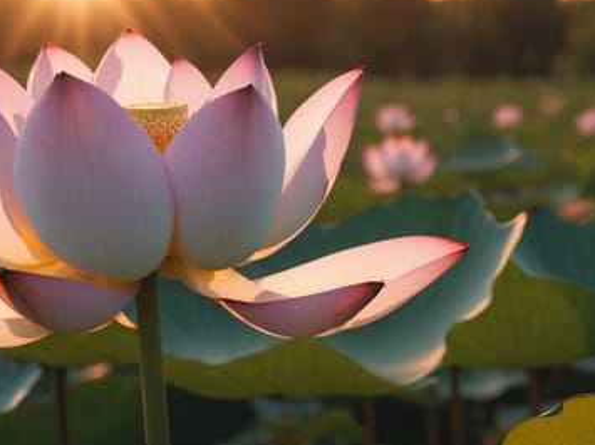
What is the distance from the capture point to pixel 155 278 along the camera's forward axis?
1.77ft

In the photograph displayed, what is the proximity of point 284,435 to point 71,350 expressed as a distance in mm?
584

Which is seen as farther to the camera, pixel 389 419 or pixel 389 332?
pixel 389 419

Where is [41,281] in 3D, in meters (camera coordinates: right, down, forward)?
(-0.12, 0.03, 0.47)

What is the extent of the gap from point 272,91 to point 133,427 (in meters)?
0.51

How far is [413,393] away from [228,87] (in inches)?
33.5

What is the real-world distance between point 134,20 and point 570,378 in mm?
27487

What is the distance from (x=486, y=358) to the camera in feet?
3.50

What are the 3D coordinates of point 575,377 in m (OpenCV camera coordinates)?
(0.53, 0.29, 2.02)

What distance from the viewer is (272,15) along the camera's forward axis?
35115mm

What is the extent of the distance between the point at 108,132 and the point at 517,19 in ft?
114

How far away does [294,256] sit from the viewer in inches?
47.5

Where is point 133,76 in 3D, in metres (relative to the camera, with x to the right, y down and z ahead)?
(-0.11, -0.10, 0.70)

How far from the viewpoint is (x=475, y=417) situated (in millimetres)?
1865

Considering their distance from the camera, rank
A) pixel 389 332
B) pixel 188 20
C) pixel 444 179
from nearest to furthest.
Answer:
pixel 389 332 → pixel 444 179 → pixel 188 20

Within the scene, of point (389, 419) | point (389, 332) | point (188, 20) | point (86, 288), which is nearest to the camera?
point (86, 288)

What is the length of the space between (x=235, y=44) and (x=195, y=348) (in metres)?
31.6

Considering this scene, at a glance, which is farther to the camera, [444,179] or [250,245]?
[444,179]

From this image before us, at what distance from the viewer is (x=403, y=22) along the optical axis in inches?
1365

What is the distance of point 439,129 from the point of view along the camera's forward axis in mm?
6573

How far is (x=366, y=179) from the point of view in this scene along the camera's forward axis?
14.0 ft

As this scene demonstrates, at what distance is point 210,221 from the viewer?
511 mm

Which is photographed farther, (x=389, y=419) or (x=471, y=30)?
(x=471, y=30)
